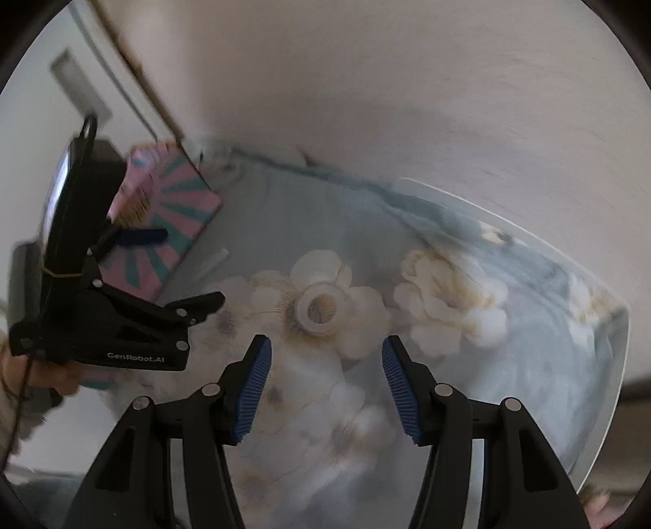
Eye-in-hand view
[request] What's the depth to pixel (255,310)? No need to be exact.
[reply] approx. 0.20 metres
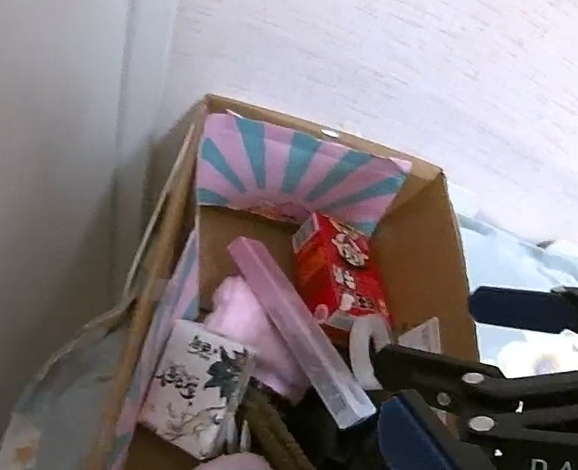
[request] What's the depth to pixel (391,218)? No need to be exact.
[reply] approx. 0.35 metres
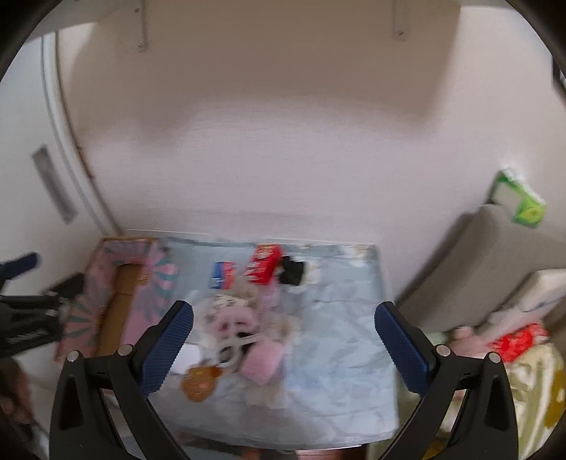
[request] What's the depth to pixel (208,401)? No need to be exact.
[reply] approx. 0.27 metres
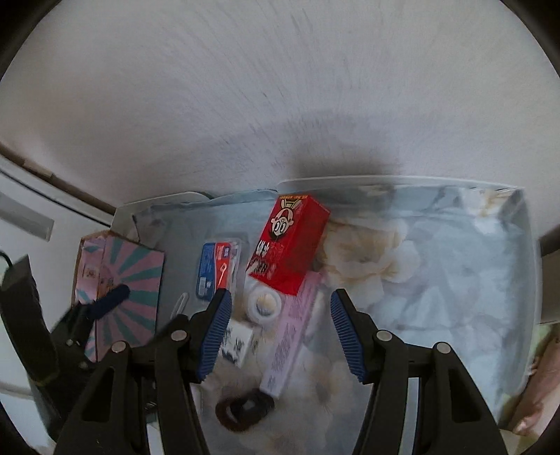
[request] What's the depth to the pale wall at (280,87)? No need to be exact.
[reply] approx. 0.10 metres
